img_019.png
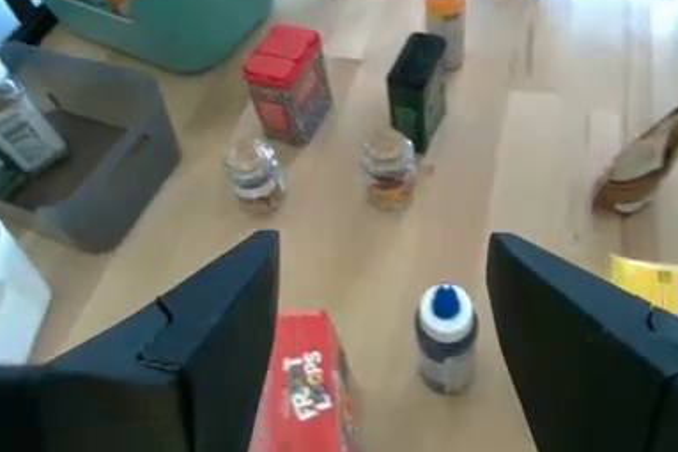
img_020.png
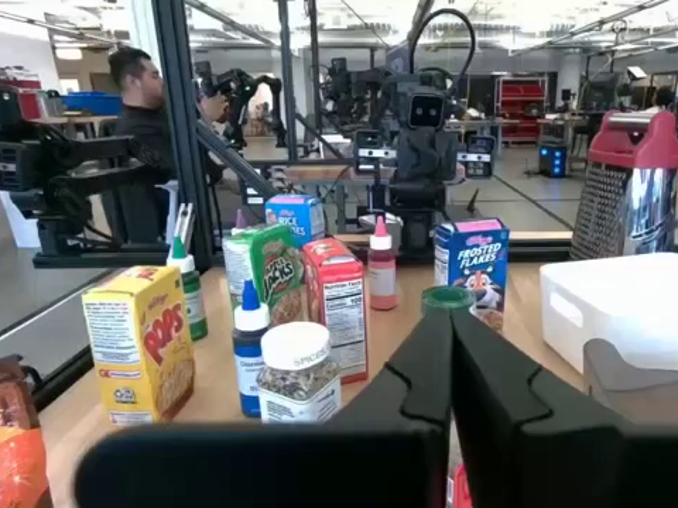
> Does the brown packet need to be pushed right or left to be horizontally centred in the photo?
right
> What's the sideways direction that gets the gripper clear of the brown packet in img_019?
left
